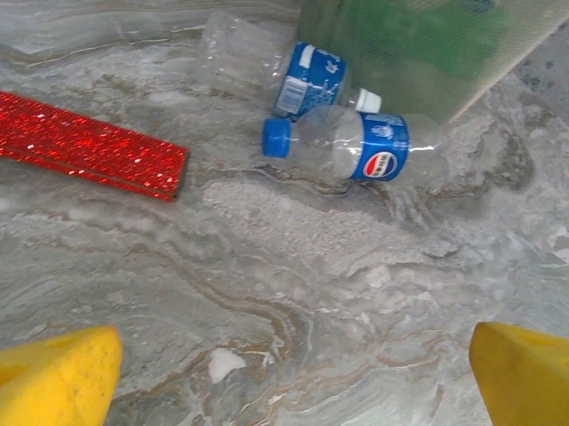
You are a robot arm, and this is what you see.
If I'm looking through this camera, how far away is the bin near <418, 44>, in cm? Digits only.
27.4
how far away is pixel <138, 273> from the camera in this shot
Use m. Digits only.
0.218
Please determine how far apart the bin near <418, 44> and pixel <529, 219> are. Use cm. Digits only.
22.7
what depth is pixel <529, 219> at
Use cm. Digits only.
36.6
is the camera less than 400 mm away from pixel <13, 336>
yes
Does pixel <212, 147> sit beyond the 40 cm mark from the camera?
no
